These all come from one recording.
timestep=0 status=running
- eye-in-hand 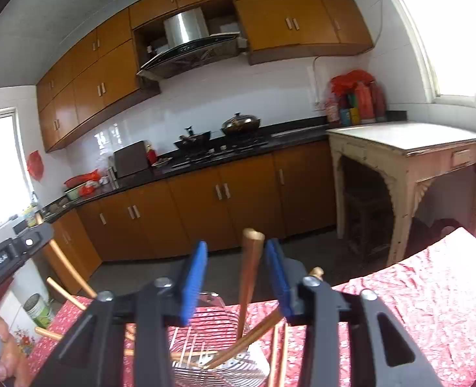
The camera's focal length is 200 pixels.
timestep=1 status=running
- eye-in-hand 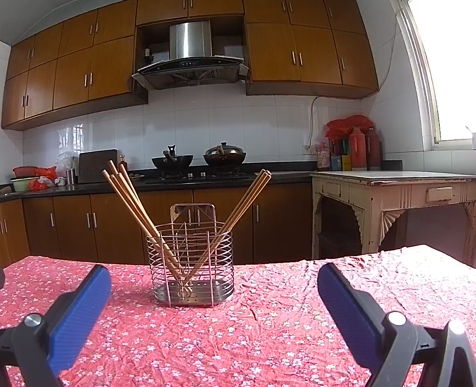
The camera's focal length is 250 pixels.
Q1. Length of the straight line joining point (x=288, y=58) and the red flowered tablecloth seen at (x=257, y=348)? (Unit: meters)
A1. approximately 1.94 m

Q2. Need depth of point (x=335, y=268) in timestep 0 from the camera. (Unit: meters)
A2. approximately 1.10 m

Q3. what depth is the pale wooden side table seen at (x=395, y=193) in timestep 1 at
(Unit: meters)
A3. approximately 0.82 m

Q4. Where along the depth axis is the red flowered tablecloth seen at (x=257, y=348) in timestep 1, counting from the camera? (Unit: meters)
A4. approximately 0.29 m

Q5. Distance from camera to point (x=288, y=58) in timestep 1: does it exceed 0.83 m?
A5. yep

